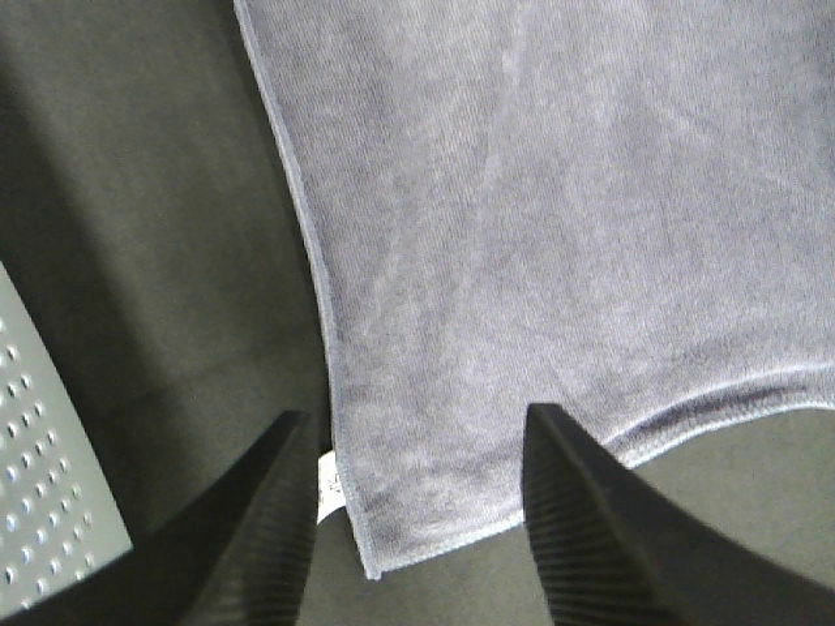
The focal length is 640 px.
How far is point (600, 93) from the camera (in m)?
0.264
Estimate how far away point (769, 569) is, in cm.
6.8
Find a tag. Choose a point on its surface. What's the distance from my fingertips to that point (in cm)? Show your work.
Where the fingertips would meet: pixel (414, 454), depth ≈ 12.1 cm
Tag: pixel (329, 476), depth ≈ 26.6 cm
Ahead = object depth - fingertip depth = 26.6 - 12.1 = 14.5 cm
Right of the fingertips ≈ -3.5 cm
Down from the fingertips ≈ 4.7 cm
Straight-line distance = sqrt(ahead^2 + right^2 + down^2) = sqrt(14.5^2 + (-3.5)^2 + 4.7^2) = 15.6 cm
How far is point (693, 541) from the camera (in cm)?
7.4
